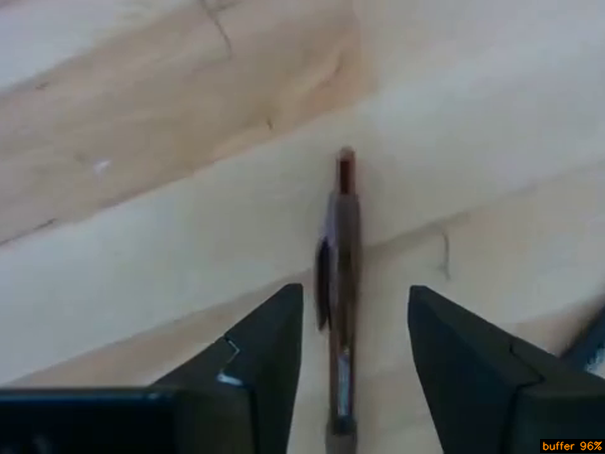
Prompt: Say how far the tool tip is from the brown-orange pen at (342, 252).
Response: Roughly 3.0 centimetres

